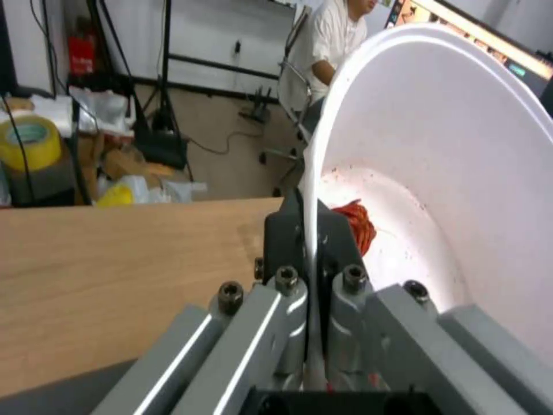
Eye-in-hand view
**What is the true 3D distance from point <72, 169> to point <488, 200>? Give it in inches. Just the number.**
36.5

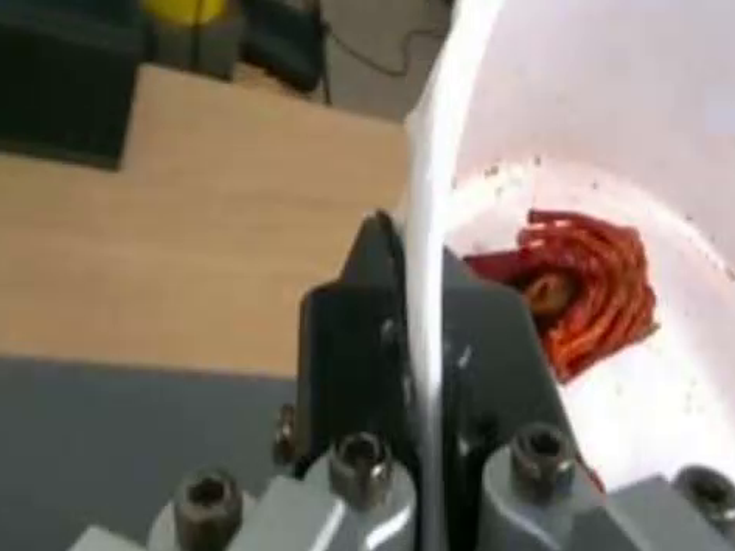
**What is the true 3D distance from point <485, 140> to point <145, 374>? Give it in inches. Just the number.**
14.0

